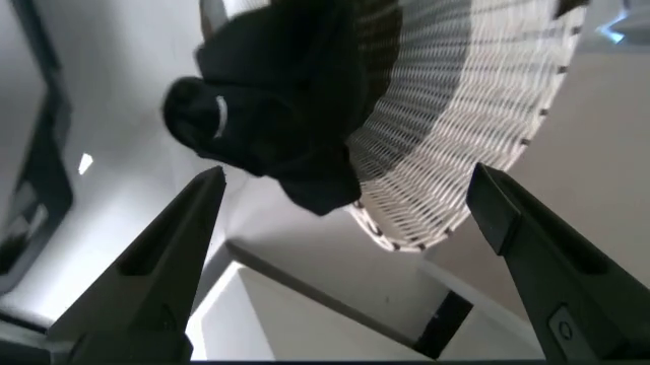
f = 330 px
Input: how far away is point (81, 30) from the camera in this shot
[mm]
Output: 518
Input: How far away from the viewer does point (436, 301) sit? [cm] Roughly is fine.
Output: 110
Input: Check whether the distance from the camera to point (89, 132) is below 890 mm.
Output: yes
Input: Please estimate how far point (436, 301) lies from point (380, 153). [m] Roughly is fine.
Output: 0.80
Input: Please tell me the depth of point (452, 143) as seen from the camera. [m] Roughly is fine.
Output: 0.42
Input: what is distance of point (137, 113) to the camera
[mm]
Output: 582
